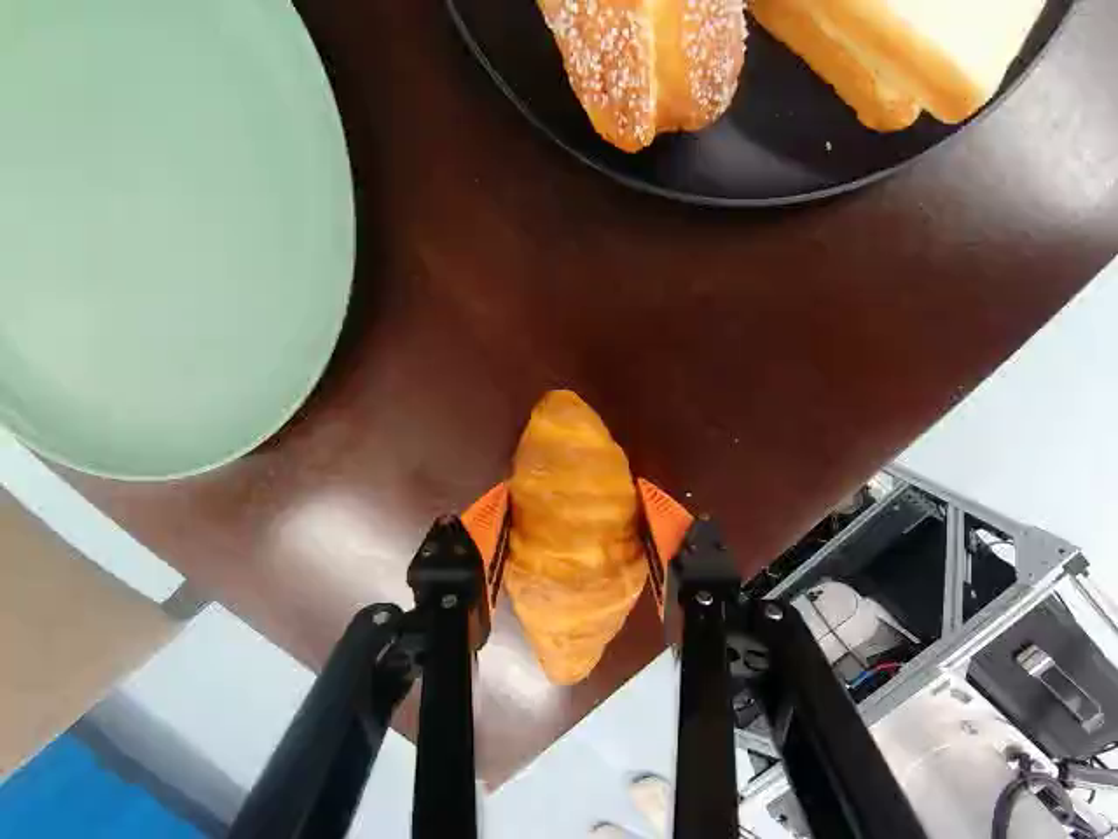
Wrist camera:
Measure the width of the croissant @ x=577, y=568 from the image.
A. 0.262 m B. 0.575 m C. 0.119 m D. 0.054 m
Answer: D
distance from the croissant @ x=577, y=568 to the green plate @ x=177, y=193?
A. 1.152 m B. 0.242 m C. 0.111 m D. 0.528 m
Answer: B
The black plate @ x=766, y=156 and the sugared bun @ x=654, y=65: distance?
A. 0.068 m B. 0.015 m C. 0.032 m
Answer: A
